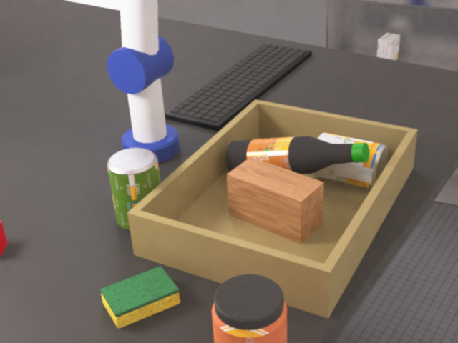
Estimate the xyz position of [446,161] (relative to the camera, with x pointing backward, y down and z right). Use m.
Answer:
(-1.127, -0.017, 0.376)

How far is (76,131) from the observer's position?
1.294 metres

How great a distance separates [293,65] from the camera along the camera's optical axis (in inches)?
58.90

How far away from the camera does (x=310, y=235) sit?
0.963 m

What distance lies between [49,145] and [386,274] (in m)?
1.025

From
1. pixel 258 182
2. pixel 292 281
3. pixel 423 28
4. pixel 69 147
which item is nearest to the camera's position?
pixel 292 281

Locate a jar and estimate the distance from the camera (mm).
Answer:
(249, 311), 668 mm

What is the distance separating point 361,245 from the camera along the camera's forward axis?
89.7cm

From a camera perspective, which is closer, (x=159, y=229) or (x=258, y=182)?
(x=159, y=229)

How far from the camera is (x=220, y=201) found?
1051 mm

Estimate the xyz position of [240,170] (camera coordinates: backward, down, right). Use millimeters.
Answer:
(-987, -2, 18)

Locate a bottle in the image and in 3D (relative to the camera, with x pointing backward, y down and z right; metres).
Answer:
(296, 153), at (-1.007, -0.028, 0.105)

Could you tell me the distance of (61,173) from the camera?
1.157 meters

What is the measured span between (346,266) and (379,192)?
139 mm

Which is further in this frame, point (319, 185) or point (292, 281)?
point (319, 185)

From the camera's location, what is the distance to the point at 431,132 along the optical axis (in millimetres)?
1219

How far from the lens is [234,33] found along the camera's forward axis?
5.706 ft

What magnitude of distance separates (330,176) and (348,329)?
2.356 ft

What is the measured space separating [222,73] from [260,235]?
596mm
